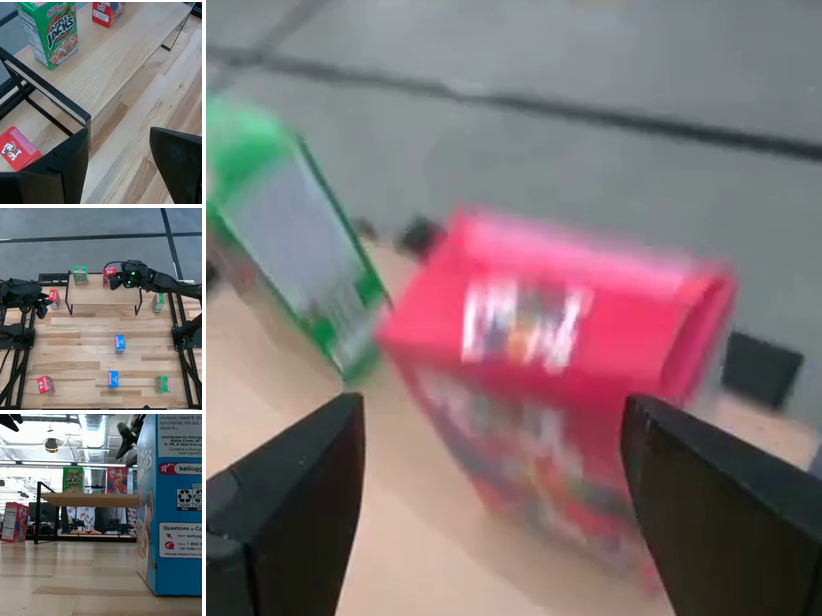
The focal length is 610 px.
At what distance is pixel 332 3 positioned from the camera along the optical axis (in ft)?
10.54

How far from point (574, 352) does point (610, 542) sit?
0.10m

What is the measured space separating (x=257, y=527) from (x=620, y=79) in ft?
7.46

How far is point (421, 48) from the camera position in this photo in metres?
2.65

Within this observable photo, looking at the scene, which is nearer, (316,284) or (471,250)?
(471,250)

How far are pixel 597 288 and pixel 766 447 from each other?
5.38 inches

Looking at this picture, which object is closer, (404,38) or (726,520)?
(726,520)

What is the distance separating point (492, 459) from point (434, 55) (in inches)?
105.54

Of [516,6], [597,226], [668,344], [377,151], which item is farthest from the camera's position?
[516,6]

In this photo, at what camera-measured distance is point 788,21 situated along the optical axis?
6.966ft

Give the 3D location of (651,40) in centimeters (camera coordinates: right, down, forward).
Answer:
(48.7, -96.2, 225.8)

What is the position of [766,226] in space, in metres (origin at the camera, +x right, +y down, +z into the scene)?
(0.626, -0.204, 1.603)

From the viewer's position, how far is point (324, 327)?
0.26 metres

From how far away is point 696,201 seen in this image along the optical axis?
1.70 meters

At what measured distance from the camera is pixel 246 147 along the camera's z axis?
20.9 centimetres

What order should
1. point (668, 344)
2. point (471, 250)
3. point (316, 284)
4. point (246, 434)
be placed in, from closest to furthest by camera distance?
point (668, 344) < point (471, 250) < point (316, 284) < point (246, 434)

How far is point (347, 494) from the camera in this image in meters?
0.09

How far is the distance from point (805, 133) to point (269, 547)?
1.98 metres

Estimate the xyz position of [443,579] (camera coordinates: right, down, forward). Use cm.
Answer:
(-2.7, 10.2, 22.4)

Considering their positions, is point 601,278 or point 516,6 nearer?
point 601,278

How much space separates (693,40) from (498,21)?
0.90 m

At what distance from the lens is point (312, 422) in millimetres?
88

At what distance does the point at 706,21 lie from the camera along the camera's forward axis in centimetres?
223.8
